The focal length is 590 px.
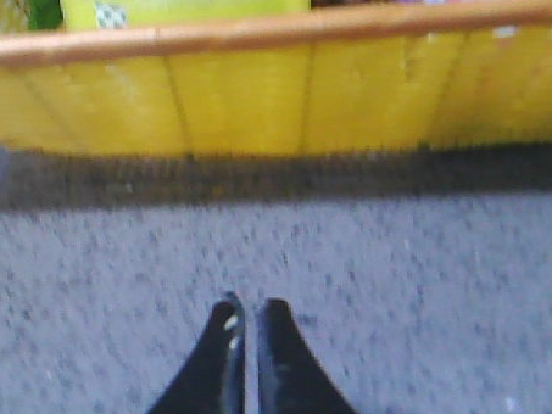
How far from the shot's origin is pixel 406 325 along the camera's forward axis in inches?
6.97

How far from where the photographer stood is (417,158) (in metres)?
0.241

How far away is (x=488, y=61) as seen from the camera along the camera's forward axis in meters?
0.188

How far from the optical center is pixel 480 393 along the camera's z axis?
0.160 metres

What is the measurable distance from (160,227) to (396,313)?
8.7 cm

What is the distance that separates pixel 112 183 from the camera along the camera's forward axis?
0.766ft

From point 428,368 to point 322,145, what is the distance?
93 millimetres

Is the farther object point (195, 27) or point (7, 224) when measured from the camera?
point (7, 224)

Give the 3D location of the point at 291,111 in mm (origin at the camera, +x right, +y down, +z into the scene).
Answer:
(5, -33, 206)

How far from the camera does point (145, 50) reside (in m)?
0.171

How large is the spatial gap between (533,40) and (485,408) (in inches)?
4.15

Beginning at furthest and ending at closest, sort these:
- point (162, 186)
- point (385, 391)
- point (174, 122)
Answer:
point (162, 186)
point (174, 122)
point (385, 391)

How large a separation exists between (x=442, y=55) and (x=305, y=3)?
89 mm

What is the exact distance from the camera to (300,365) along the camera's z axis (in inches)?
3.52

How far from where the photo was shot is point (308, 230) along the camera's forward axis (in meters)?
0.210

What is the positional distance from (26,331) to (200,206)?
7.4 cm

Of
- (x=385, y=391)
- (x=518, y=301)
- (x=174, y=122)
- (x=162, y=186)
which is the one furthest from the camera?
(x=162, y=186)

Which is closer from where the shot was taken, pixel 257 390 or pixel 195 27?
pixel 257 390

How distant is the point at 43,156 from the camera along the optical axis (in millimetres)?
248

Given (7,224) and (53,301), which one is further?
(7,224)

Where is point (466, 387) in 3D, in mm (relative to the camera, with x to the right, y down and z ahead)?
(49, 47, 161)

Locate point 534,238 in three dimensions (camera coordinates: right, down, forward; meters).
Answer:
(0.086, 0.010, 0.205)

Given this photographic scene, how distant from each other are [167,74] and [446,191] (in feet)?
0.365
